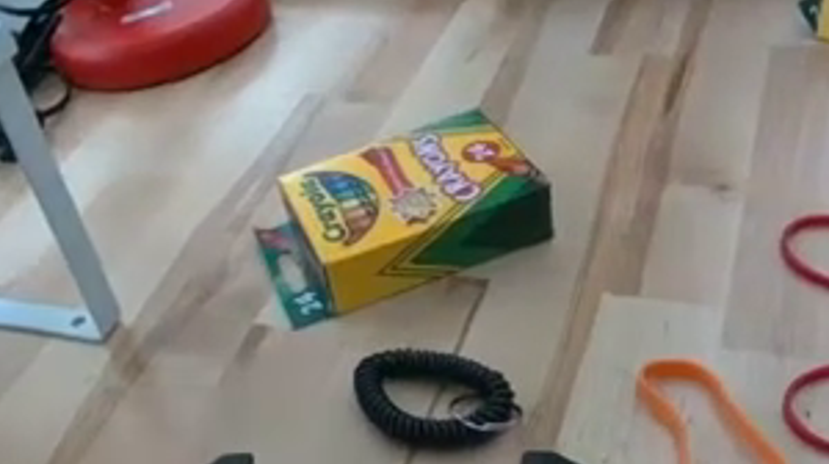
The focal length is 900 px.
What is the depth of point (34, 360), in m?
0.383
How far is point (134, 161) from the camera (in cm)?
49.1
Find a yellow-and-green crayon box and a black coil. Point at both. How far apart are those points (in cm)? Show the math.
Yellow-and-green crayon box: pixel (418, 205), depth ≈ 36.0 cm
Black coil: pixel (429, 365), depth ≈ 32.4 cm
Offset in the image plane ≈ 6.3 cm
Depth offset = 36.0 - 32.4 = 3.6 cm
Distance = √(offset in the image plane² + depth offset²) = √(6.3² + 3.6²) = 7.3 cm
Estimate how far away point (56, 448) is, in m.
0.340
